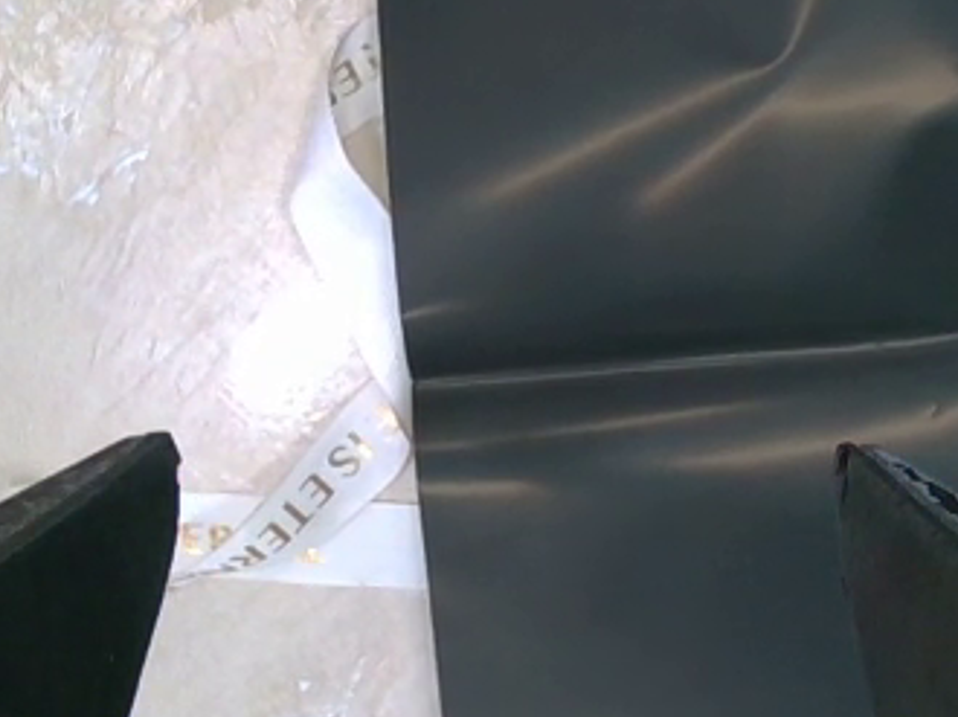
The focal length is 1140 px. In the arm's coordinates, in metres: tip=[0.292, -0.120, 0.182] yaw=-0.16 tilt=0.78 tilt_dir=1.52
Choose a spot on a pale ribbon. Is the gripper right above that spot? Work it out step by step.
Pale ribbon: pixel (344, 474)
Where the gripper would land: (588, 324)
Offset right in the image ≈ -0.070 m
Offset up in the image ≈ -0.045 m
Image right, in the arm's axes = (cos(yaw), sin(yaw)) = (cos(-0.16), sin(-0.16)) = (0.987, -0.159)
Image up, in the arm's axes = (-sin(yaw), cos(yaw)) = (0.159, 0.987)
Move = offset right · image right + offset up · image up = -0.070 · (0.987, -0.159) + (-0.045) · (0.159, 0.987) = (-0.076, -0.033) m
Goal = tip + move = (0.292, -0.120) + (-0.076, -0.033) = (0.216, -0.153) m
Length of the move = √((-0.076)² + (-0.033)²) = 0.083 m
Lined up (within 0.02 m)? 0.083 ≥ 0.02, so no
